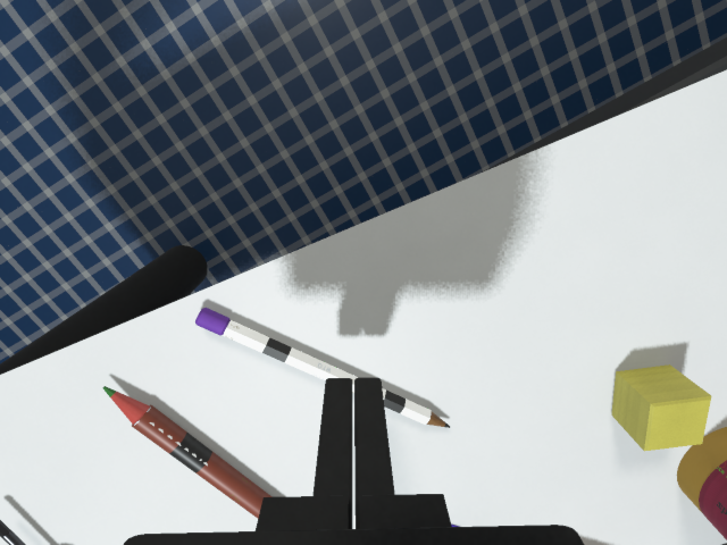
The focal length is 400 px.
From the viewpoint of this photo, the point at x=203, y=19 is 678 millimetres away.
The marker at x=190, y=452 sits 193 millimetres from the camera.
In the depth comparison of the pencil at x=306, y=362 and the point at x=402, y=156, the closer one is the pencil at x=306, y=362.
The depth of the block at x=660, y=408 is 172 millimetres.
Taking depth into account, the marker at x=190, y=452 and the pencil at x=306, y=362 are 74 millimetres apart.
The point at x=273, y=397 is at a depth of 196 millimetres.
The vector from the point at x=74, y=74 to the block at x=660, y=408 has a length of 914 millimetres.
